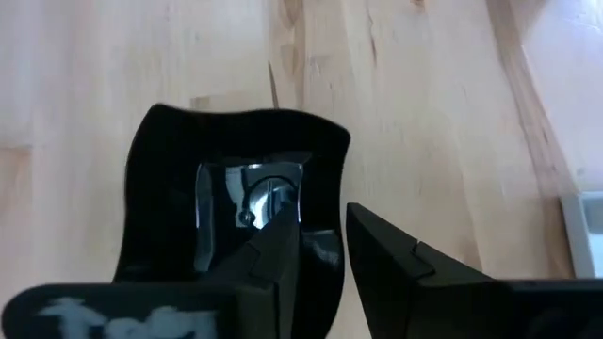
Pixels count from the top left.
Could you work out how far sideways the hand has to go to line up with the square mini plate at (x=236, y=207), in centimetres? From here, 3.8 centimetres left.
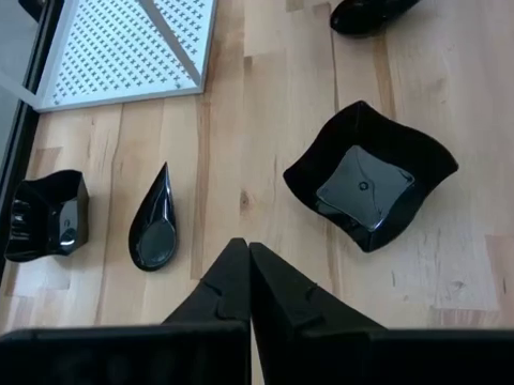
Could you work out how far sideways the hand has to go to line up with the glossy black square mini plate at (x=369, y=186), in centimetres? From here, 10.4 centimetres right.
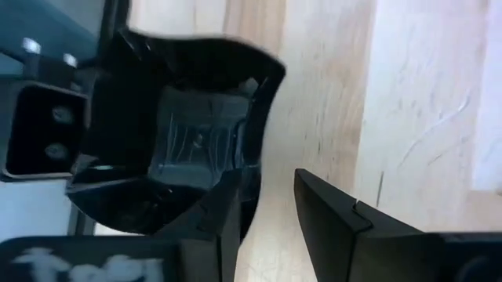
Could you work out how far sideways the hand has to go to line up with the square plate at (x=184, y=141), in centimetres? From here, 4.6 centimetres left.
